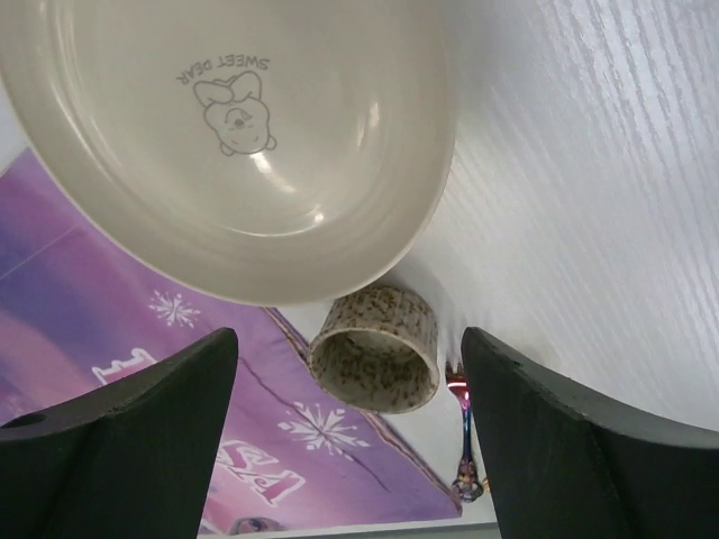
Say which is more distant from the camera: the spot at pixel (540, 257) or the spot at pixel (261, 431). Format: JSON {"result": "spot at pixel (261, 431)"}
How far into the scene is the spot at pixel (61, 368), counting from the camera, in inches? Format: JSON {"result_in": 14.9}
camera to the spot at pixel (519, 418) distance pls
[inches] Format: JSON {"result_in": 3.8}
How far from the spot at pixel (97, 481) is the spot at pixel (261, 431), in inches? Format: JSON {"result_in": 12.5}
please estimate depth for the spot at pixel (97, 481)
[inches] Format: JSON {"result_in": 2.6}
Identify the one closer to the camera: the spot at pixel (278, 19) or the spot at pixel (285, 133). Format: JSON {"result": "spot at pixel (278, 19)"}
